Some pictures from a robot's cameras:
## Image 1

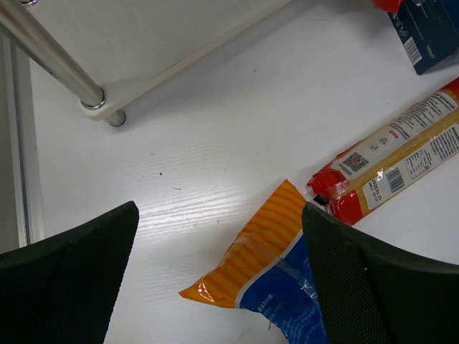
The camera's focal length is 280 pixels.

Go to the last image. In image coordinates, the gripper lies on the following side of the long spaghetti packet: left.
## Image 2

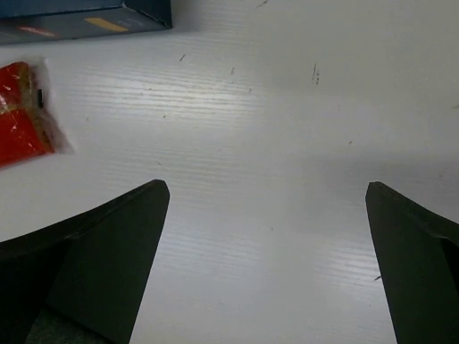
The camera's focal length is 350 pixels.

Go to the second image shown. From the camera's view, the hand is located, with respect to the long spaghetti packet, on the right.
